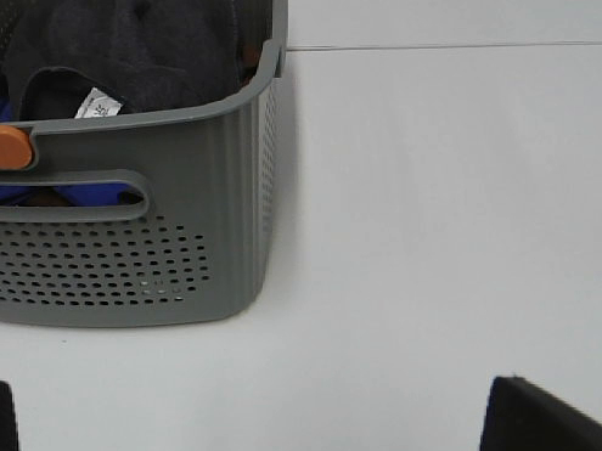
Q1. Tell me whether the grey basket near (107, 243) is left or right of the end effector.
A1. left

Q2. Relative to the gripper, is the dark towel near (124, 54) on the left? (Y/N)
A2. Y

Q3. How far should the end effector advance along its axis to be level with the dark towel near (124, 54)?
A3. 43.4 centimetres

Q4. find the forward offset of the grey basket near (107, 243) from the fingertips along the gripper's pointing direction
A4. 24.5 centimetres

